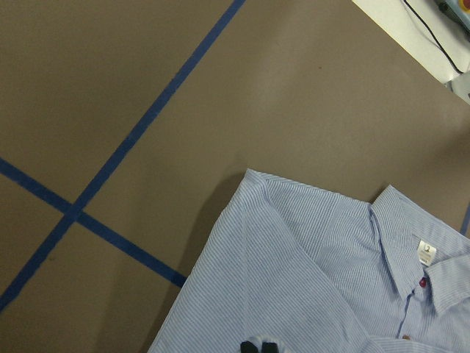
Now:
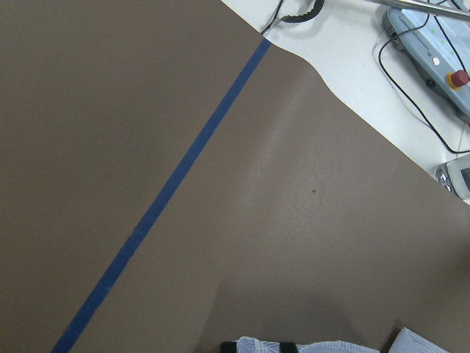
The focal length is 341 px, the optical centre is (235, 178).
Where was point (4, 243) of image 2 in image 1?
[80, 72]
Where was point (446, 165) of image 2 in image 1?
[451, 81]
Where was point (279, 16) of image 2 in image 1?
out of view
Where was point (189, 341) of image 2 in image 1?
[213, 162]
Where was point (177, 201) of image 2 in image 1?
[205, 60]
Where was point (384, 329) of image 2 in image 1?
[373, 185]
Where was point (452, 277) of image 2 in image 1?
[440, 157]
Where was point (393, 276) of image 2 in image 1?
[384, 146]
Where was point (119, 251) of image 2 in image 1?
[161, 90]
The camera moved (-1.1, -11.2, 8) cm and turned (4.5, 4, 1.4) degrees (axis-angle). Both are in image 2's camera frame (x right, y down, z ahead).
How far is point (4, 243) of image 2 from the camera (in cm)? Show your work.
Match in image 1: (80, 72)
Lens distortion: small
Corrected for the turn = (80, 72) rotated by (-4.5, -4, -1.4) degrees = (52, 102)
Parallax in y = 102 − 243 = -141 px
Pixels from centre = 102 − 178 = -76 px
Depth = (focal length × move down − pixels from centre × move ahead) / parallax = (341 × (-11.2) − (-76) × 8) / (-141) = (-3819.2 − (-608)) / (-141) = -3211.2 / (-141) = 22.8 cm
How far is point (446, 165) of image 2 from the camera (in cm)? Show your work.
Match in image 1: (451, 81)
Lens distortion: small
Corrected for the turn = (451, 81) rotated by (-4.5, -4, -1.4) degrees = (413, 108)
Parallax in y = 108 − 165 = -57 px
Pixels from centre = 108 − 178 = -70 px
Depth = (focal length × move down − pixels from centre × move ahead) / parallax = (341 × (-11.2) − (-70) × 8) / (-57) = (-3819.2 − (-560)) / (-57) = -3259.2 / (-57) = 57.2 cm
